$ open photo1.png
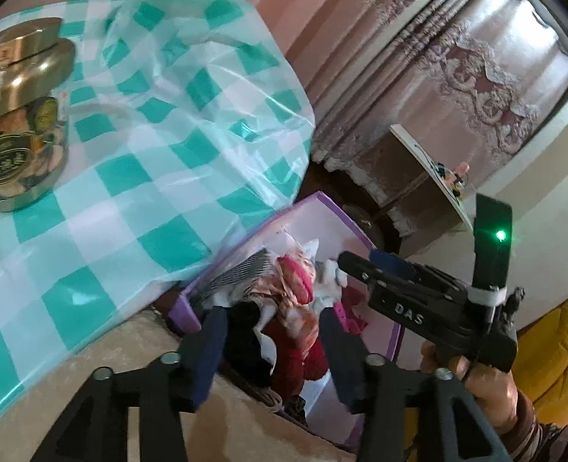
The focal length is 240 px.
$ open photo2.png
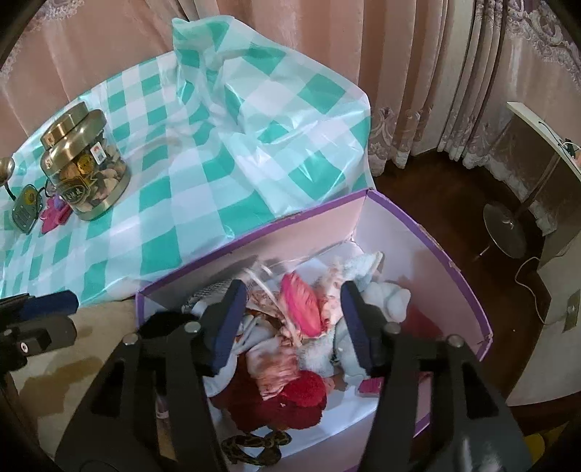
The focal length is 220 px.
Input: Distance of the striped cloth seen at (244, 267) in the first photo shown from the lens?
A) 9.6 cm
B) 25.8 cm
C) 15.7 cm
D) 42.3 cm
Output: B
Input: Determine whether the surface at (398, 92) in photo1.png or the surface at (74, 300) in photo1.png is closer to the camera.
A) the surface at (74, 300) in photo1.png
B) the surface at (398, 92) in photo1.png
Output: A
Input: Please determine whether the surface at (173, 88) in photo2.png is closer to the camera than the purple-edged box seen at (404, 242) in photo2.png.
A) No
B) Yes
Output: A
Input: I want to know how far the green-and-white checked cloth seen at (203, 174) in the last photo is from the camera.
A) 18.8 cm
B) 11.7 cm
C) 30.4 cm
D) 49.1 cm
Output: C
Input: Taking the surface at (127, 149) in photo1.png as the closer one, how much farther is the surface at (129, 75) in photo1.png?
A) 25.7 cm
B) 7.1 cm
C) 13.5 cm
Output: B
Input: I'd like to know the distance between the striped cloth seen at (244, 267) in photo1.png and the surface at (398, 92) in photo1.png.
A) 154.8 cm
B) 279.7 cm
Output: A
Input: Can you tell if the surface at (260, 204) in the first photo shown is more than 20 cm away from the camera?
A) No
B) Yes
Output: B
